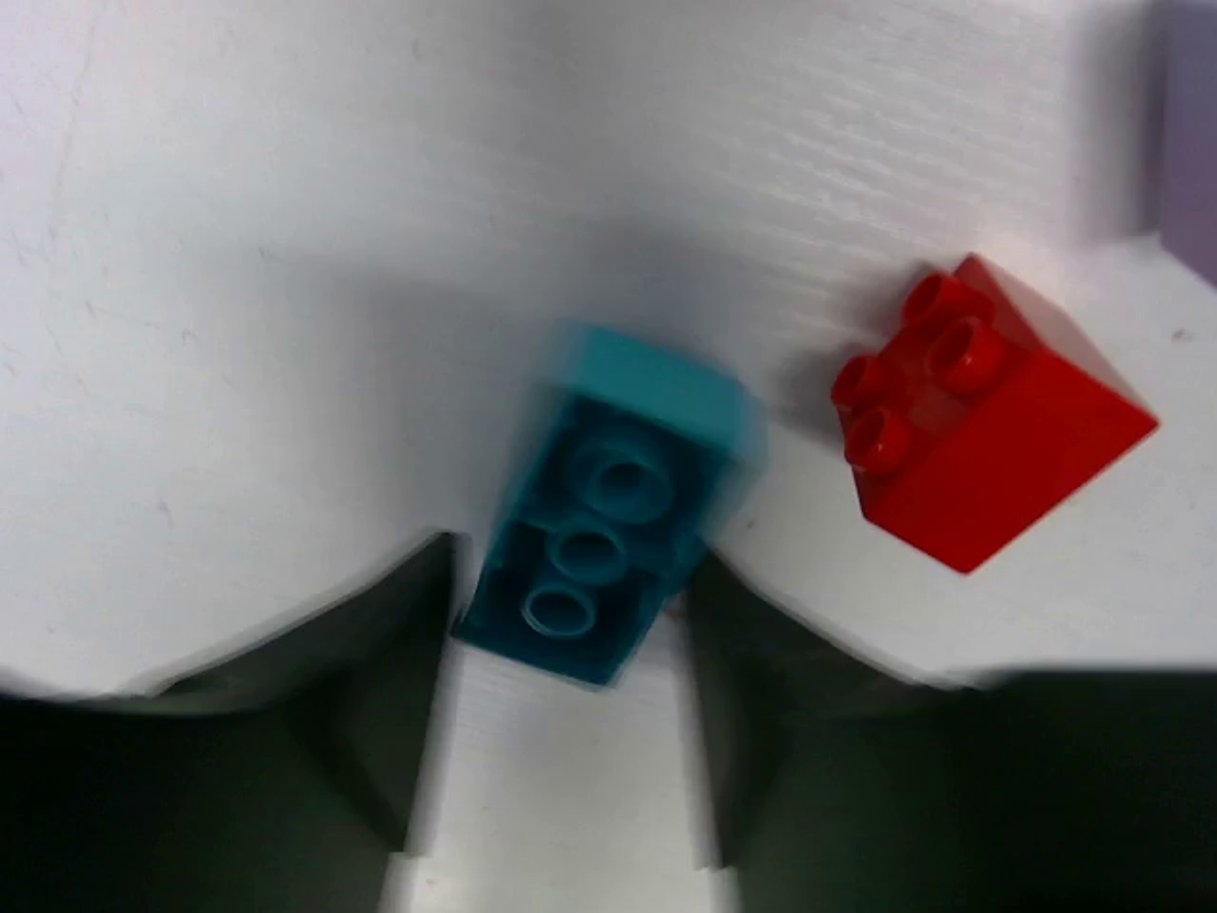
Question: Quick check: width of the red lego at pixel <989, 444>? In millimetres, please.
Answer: Probably around 33mm.

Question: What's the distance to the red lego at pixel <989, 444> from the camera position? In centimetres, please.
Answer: The depth is 9cm.

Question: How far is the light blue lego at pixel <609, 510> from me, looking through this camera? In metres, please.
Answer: Roughly 0.12m from the viewpoint.

